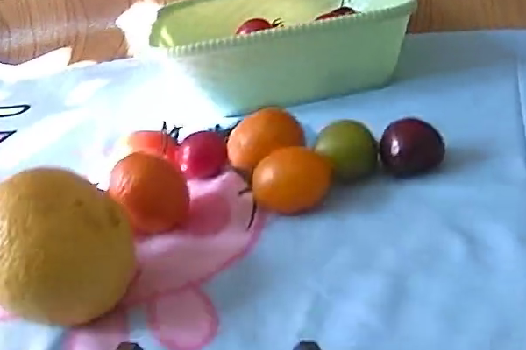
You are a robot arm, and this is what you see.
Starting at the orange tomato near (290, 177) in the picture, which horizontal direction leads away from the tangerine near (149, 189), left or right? Right.
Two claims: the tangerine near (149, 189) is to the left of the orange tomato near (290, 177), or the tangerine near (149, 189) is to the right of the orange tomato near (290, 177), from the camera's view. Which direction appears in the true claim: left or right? Left.
